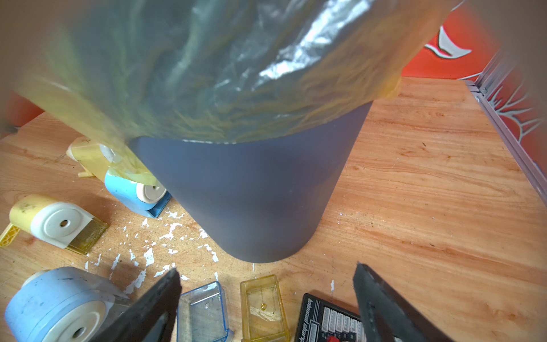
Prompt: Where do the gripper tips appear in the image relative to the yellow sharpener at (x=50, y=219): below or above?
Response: In the image, the gripper tips are below the yellow sharpener at (x=50, y=219).

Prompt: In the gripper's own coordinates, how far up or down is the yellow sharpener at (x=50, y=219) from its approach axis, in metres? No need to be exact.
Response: You'd move 0.07 m down.

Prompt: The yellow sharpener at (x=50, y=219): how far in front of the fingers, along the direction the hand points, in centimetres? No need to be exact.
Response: About 12 cm along the axis.

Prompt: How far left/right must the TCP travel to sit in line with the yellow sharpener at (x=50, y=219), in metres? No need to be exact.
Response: It's 0.27 m left.

